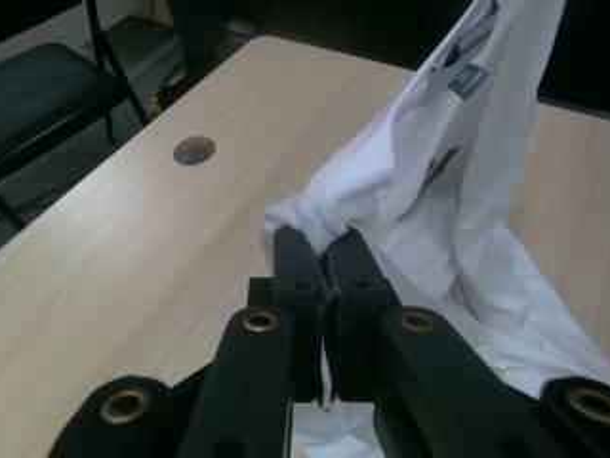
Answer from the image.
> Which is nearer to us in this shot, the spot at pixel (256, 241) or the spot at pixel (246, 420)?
The spot at pixel (246, 420).
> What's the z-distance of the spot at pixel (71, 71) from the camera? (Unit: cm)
Approx. 99.3 centimetres.
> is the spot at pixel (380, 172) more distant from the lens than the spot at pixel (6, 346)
Nope.
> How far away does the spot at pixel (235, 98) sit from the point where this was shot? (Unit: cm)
Approx. 52.5 centimetres.
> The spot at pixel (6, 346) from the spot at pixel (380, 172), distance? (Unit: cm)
Approx. 36.5 centimetres.
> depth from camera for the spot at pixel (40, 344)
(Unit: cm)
Approx. 32.9 centimetres.
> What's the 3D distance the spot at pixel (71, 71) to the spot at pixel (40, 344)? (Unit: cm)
Approx. 90.5 centimetres.
